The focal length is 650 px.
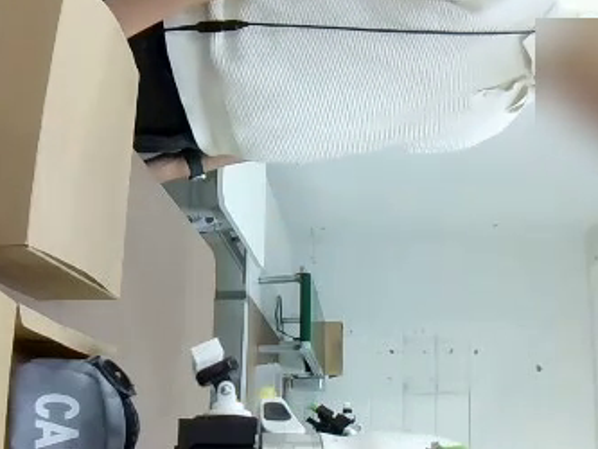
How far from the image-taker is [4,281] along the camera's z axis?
523 millimetres

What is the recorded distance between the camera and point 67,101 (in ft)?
1.568

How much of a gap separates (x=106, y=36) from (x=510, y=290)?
3394 millimetres

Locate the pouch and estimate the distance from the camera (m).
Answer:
(47, 388), 0.482 m

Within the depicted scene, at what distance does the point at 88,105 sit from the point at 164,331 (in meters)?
0.516

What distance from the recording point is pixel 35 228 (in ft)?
1.406

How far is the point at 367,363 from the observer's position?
11.828ft

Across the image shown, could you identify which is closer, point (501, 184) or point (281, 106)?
point (281, 106)

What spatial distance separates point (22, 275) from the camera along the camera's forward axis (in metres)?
0.503

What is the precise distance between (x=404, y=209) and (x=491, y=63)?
2.864 metres

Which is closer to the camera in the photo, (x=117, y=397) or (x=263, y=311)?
(x=117, y=397)

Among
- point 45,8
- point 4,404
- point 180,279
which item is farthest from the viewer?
point 180,279

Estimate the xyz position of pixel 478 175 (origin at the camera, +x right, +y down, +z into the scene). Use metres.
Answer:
(0.941, -0.270, 3.332)

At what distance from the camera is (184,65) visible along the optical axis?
861mm

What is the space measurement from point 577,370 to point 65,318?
129.55 inches

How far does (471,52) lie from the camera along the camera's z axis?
0.824m

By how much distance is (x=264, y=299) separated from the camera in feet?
8.097

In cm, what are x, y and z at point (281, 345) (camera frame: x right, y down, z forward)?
(-6.5, 46.0, 245.4)
